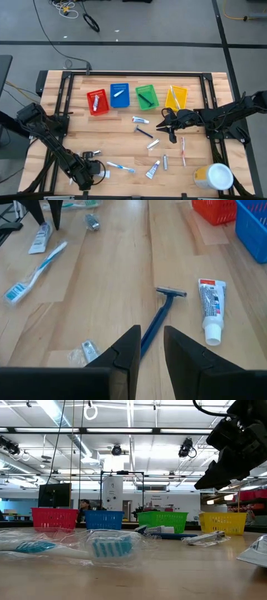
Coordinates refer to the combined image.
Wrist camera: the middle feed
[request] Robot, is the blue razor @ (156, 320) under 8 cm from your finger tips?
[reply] Nope
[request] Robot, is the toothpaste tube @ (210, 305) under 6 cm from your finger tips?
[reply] Nope
